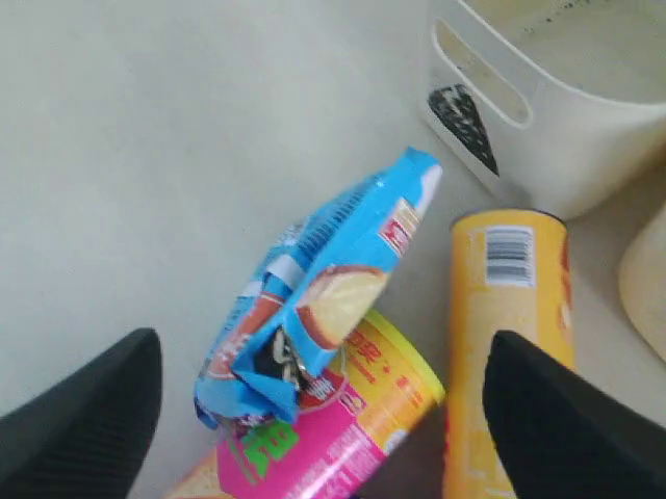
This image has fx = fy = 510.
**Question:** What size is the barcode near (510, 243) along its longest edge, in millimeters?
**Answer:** 34mm

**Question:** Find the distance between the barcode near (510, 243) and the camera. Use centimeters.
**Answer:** 28.4cm

